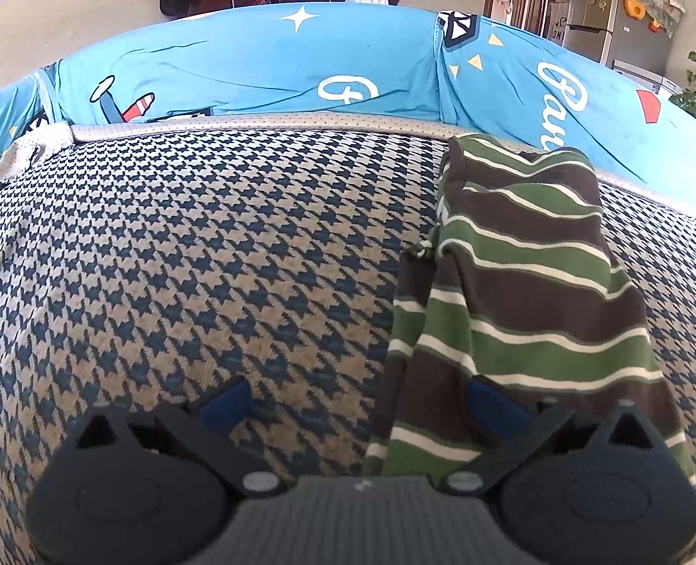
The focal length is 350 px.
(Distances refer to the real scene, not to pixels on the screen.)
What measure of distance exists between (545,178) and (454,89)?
0.190 meters

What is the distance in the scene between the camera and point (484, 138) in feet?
0.981

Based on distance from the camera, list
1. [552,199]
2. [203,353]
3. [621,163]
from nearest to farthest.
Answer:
[203,353]
[552,199]
[621,163]

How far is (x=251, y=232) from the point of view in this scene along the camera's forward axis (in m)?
0.242

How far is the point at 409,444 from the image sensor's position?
0.410ft

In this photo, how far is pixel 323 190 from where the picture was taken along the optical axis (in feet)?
0.927

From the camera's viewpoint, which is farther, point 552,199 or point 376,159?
point 376,159

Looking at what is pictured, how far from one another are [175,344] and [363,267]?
124mm

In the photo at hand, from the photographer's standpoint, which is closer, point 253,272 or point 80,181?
point 253,272

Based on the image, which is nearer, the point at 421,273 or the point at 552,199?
the point at 421,273

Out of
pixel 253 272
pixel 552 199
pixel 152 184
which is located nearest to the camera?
pixel 253 272

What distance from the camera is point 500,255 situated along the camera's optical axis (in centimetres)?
19.9

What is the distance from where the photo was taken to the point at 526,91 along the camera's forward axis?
361 millimetres

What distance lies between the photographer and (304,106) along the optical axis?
41.0 centimetres

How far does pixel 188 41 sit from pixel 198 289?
42.2 cm

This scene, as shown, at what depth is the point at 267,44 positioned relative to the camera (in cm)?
37.5

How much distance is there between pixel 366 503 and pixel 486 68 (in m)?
0.473

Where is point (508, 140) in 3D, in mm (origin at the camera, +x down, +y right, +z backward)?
(-186, 205, -386)

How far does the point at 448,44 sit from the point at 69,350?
1.615 feet

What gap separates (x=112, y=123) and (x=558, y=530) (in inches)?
26.29

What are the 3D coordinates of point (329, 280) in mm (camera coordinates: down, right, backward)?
(-1, -11, -211)

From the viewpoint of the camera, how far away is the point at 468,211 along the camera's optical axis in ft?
0.722

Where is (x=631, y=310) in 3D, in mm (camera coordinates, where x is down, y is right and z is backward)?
(16, 191, -175)
